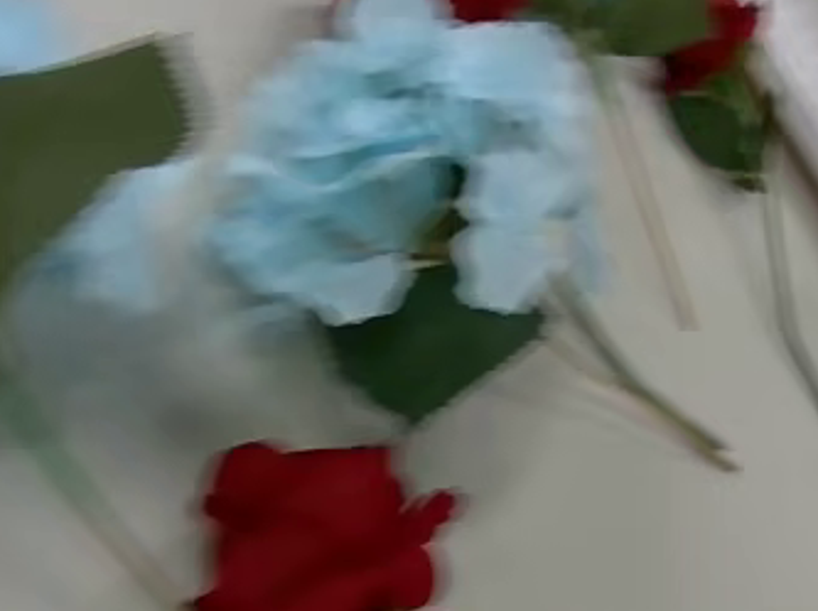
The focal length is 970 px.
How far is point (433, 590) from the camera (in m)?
0.306
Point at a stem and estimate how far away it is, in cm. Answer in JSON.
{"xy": [718, 452], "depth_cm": 54.0}
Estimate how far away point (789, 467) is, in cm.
58.2
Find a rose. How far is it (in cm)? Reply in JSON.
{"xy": [288, 543], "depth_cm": 28.7}
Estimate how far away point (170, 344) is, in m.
0.348
